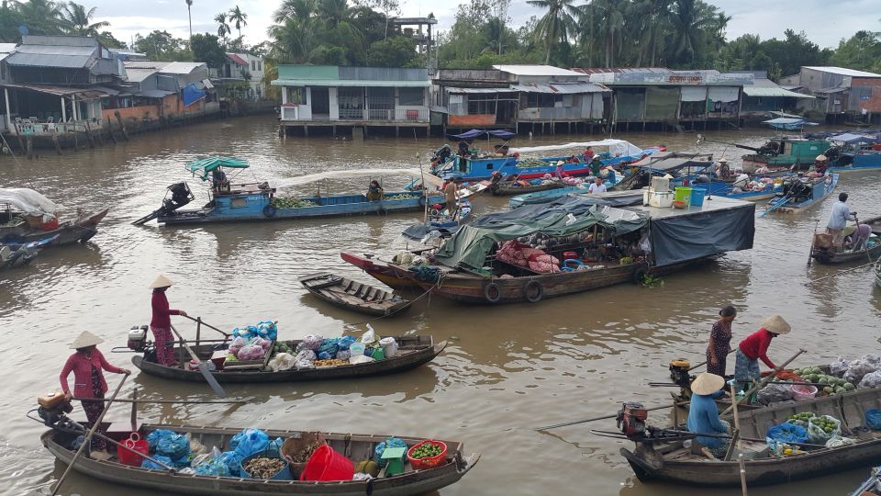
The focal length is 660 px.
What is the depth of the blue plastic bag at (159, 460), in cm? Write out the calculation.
Edges: (141, 463), (174, 467)
Physical size ≈ 38.8 cm
Size in pixels = √((174 - 141)² + (467 - 463)²) = 33 px
Depth = focal length · physical size / size in pixels = 660 · 38.8 / 33 = 776.0 cm
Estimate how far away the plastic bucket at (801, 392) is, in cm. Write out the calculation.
Edges: (789, 390), (817, 390)
Physical size ≈ 37.3 cm
Size in pixels = 817 - 789 = 28 px
Depth = focal length · physical size / size in pixels = 660 · 37.3 / 28 = 879.2 cm
